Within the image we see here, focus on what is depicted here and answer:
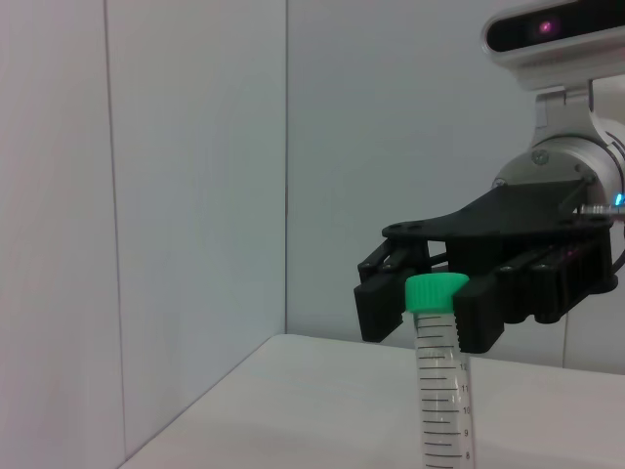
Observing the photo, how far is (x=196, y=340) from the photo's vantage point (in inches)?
25.41

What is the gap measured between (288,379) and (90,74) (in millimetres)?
421

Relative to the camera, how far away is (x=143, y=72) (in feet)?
1.688

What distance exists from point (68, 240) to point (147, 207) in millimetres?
101

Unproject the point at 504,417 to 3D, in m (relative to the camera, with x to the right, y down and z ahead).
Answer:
(0.213, 0.193, 0.643)

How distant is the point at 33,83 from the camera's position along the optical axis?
403 mm

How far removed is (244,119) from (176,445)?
36.7 centimetres

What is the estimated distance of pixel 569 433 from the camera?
0.613 meters

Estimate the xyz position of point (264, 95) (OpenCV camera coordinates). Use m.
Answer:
(-0.053, -0.179, 0.750)

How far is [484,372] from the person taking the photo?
0.761 meters

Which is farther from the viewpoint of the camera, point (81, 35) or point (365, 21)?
point (365, 21)

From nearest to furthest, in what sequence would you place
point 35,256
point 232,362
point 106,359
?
point 35,256 < point 106,359 < point 232,362

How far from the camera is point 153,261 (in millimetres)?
555

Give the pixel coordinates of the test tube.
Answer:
[439, 392]

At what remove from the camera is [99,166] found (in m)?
0.472

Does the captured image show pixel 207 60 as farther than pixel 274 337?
No

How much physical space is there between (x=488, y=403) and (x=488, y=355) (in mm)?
161

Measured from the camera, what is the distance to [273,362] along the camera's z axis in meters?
0.769
